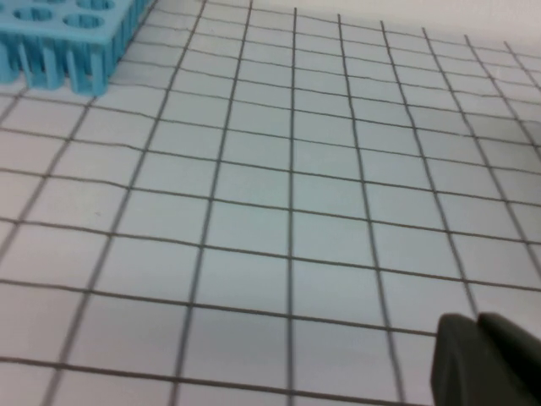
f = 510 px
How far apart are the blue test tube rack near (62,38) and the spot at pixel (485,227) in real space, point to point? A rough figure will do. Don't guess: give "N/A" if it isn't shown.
About 29 cm

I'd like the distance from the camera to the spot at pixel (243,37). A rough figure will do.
About 47 cm

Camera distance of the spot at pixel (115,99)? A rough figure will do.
About 36 cm

